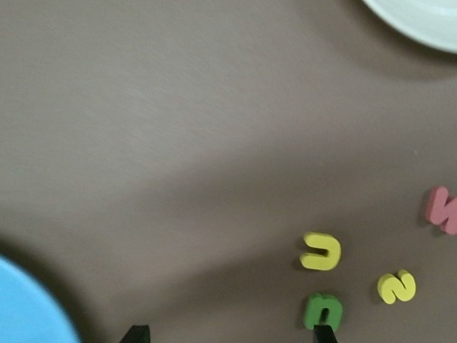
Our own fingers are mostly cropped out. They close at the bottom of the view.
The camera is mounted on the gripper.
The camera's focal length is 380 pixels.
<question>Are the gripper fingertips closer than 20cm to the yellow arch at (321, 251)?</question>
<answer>yep</answer>
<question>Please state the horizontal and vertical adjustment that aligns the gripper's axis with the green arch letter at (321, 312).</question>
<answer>right by 2.2in / down by 1.0in</answer>
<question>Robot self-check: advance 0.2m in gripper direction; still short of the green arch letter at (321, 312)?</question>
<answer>nope</answer>
